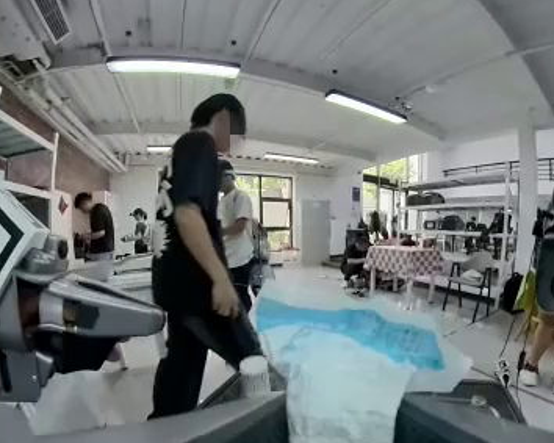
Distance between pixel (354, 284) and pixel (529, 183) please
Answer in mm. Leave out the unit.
3016

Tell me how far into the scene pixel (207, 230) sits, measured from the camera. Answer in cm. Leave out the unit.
78.5

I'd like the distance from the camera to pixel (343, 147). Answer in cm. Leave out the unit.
466.5

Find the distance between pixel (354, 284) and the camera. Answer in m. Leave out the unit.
3.638

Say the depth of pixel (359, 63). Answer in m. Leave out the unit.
2.315

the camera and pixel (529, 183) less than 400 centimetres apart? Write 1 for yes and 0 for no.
1

